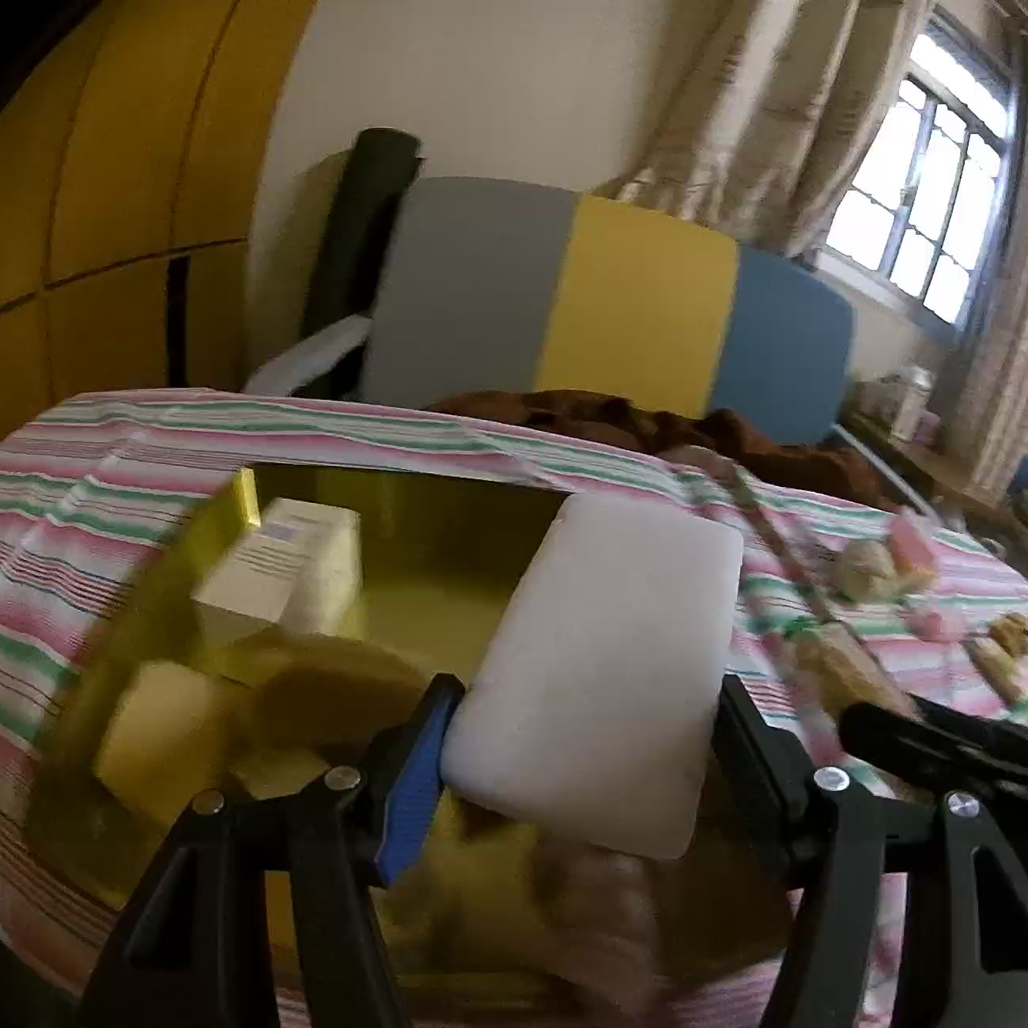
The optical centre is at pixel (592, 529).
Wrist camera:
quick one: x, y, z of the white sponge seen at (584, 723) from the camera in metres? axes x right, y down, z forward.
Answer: 0.000, 0.038, 0.105
